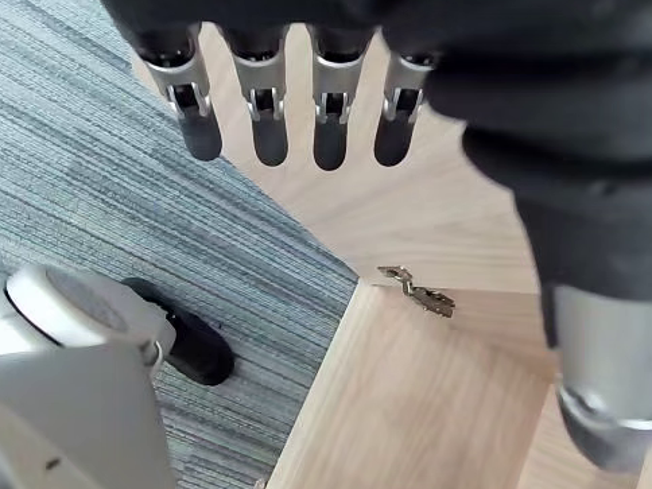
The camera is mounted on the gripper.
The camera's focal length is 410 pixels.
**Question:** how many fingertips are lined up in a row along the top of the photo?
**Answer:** four fingertips

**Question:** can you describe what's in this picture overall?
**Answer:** a black and silver robot hand reaches in from the top and right, over a light wooden piece of furniture with an open door on a metal hinge. the floor is covered in blue-grey streaky carpet. there's also a white and black robot part at the lower left.

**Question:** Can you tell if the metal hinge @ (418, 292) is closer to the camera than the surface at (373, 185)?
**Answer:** no

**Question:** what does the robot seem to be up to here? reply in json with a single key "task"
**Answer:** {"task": "opening or closing a wooden cabinet door"}

